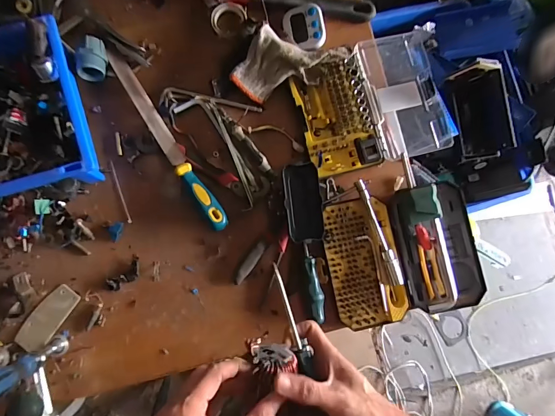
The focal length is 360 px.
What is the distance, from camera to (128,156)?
0.53 meters

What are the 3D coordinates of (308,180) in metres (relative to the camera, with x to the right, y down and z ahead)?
(0.043, -0.039, 0.518)

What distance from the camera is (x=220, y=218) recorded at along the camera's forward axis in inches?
19.84

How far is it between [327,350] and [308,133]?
0.999ft

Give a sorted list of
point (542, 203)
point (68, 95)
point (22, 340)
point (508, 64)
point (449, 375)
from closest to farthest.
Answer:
point (68, 95)
point (22, 340)
point (508, 64)
point (449, 375)
point (542, 203)

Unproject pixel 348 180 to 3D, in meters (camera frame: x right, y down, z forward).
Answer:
(0.108, -0.041, 0.554)

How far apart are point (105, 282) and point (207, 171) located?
217 mm

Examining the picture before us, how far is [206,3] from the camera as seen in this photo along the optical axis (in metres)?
0.54

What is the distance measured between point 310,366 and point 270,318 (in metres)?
0.16

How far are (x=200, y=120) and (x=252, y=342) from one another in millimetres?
333

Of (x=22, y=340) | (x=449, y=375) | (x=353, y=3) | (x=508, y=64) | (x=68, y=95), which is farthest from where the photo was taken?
(x=449, y=375)

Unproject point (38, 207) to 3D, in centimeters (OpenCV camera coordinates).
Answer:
(-34.1, -0.1, 49.7)

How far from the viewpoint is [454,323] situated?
1.32 m

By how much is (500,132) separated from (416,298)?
63.4 cm

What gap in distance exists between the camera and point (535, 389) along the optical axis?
1313 mm

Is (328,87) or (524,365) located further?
(524,365)

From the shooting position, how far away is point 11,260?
19.82 inches

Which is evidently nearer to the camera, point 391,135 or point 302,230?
point 302,230

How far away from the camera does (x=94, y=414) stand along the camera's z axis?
1110mm

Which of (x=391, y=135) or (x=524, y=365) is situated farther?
(x=524, y=365)

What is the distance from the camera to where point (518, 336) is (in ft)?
4.35

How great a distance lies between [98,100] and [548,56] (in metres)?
1.33

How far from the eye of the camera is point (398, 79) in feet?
2.00
